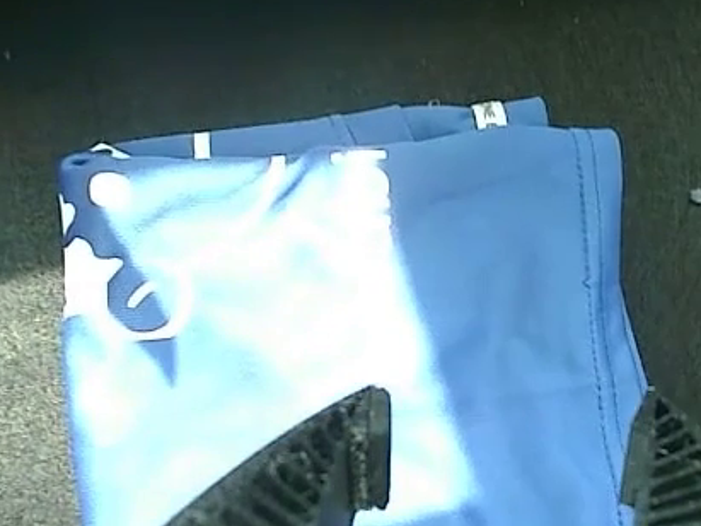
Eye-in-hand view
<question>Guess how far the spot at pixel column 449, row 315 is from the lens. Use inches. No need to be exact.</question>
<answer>10 inches</answer>
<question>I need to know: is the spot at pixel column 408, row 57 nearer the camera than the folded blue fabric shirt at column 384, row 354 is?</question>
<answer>No</answer>
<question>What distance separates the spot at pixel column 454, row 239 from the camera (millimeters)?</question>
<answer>257 millimeters</answer>
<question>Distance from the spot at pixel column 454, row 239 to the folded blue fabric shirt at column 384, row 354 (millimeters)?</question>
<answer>45 millimeters</answer>
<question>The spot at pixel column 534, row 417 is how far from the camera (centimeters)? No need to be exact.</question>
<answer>24 centimeters</answer>
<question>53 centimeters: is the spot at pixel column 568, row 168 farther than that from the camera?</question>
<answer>No</answer>
